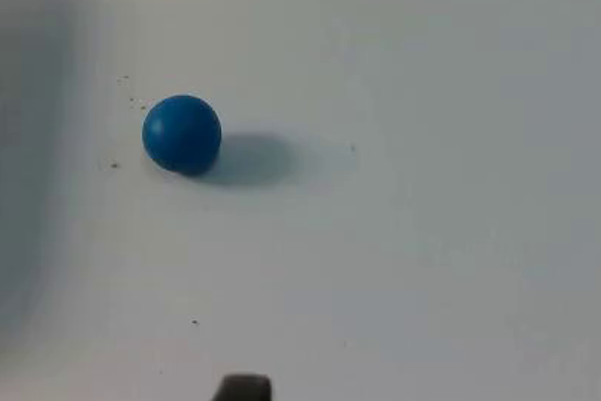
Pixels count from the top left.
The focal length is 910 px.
Please check if the ball's width goes beyond 2.6 centimeters.
yes

